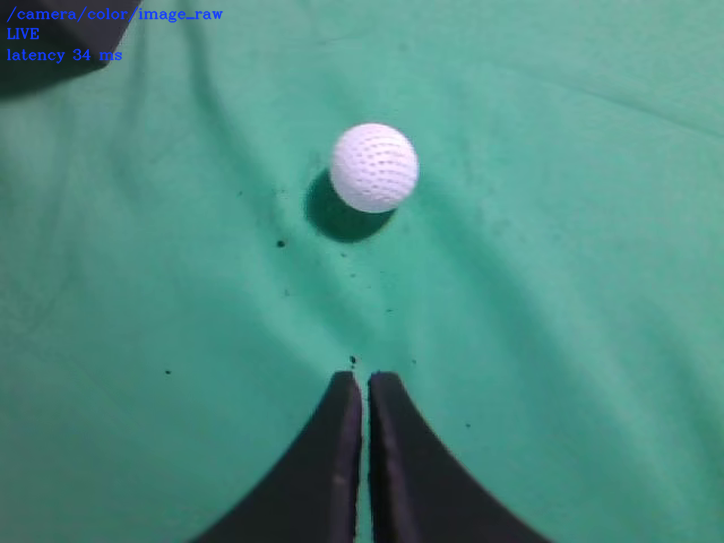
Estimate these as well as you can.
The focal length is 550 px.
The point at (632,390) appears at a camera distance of 24.4 centimetres.
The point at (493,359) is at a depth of 25.1 centimetres.
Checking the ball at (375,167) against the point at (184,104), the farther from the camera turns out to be the point at (184,104).
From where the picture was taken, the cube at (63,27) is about 26.0 centimetres away.
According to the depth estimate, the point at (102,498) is 24.9 centimetres from the camera.
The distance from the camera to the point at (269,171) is 27.9 centimetres.
